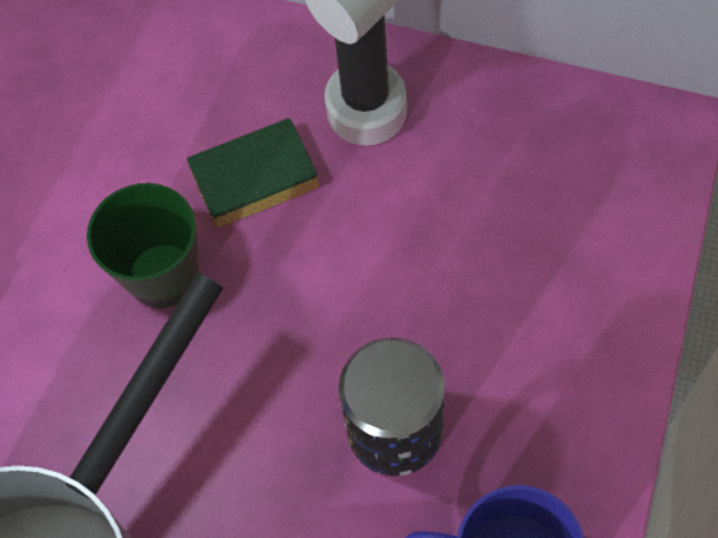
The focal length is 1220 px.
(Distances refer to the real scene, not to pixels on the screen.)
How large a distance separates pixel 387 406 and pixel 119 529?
19.8 cm

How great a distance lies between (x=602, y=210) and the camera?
1.019 metres

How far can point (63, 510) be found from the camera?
3.066 ft

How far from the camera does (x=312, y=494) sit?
93.3 centimetres

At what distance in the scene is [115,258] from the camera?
38.70 inches

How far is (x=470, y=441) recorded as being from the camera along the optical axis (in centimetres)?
94.3

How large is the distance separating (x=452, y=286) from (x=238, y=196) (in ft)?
0.628

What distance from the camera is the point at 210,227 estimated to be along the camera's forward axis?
1032 mm

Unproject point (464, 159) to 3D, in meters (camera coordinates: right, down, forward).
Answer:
(0.090, -0.094, 1.046)

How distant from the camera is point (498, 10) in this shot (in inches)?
41.03

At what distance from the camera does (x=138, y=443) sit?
3.140ft

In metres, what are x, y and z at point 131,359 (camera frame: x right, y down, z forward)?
(-0.181, 0.072, 0.986)

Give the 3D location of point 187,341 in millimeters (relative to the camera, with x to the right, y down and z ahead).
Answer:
(-121, 51, 873)

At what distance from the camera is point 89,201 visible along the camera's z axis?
1.048m
